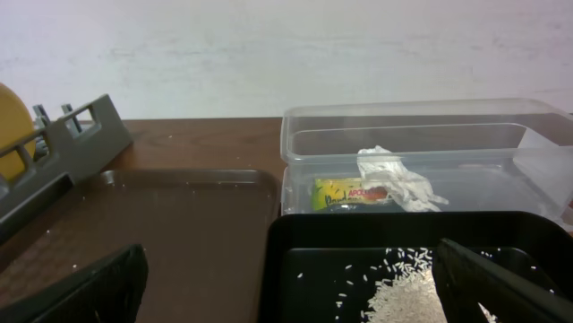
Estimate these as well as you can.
range to the spot at pixel (252, 185): 16.2 inches
the spot at pixel (374, 274) observed depth: 10.9 inches
Distance (the spot at pixel (353, 138), the spot at pixel (341, 303)): 8.3 inches
